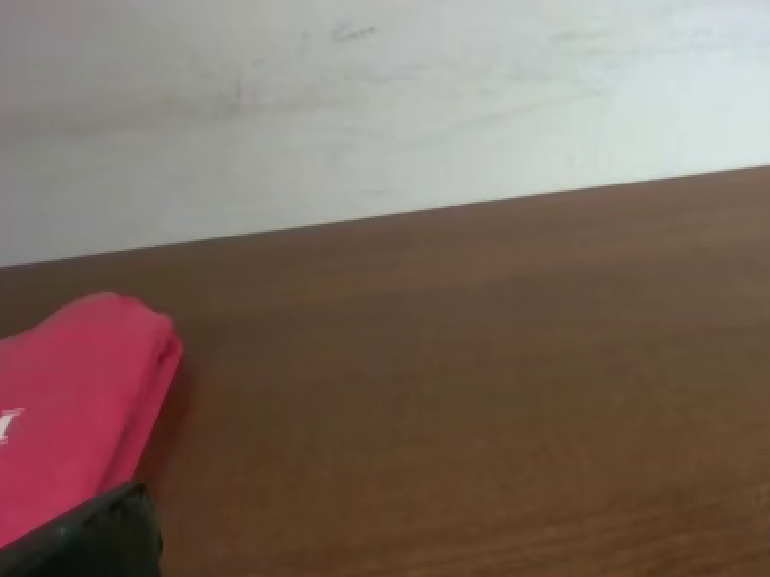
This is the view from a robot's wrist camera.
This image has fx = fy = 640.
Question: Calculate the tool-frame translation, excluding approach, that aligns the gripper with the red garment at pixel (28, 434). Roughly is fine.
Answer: Left: 9 in and down: 6 in

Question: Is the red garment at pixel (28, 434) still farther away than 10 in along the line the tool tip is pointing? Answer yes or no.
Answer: No

